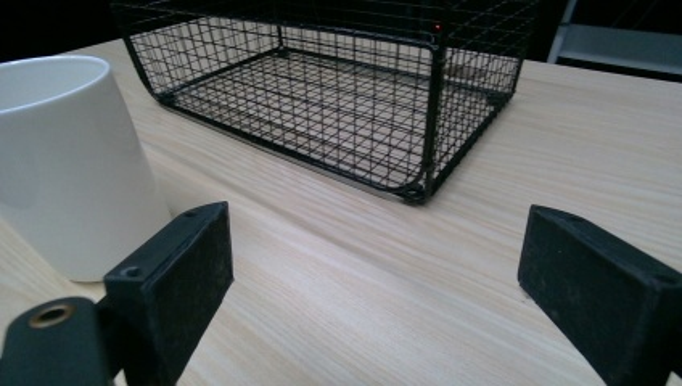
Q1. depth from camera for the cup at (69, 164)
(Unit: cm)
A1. 14.8

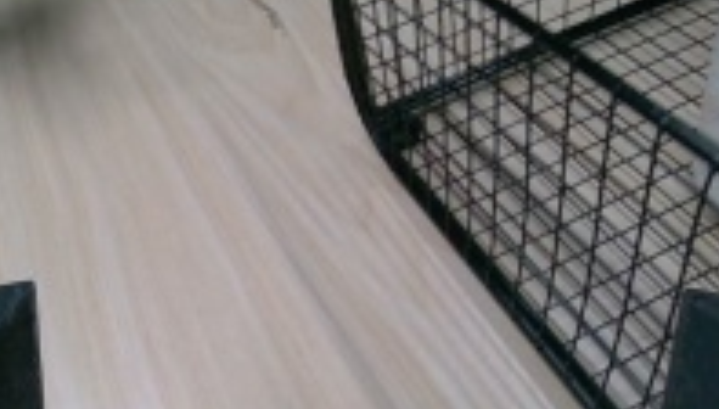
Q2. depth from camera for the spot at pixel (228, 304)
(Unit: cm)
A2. 26.8

